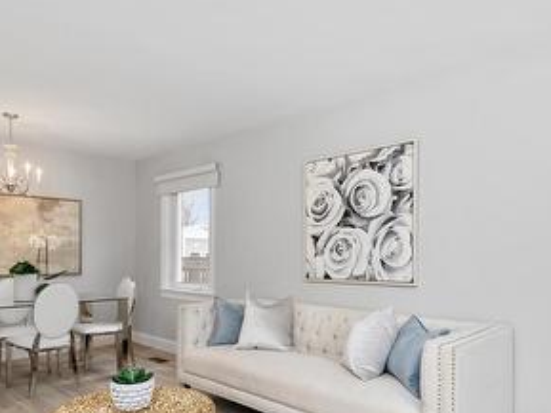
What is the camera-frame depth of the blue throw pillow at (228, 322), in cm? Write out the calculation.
Edge pixels: (229, 299), (223, 345)
Actual size across the view ≈ 36.5 cm
Size in pixels = √((229 - 223)² + (345 - 299)²) = 46 px
Focal length ≈ 450 px
Distance = focal length × actual size / size in pixels = 450 × 36.5 / 46 = 357.1 cm
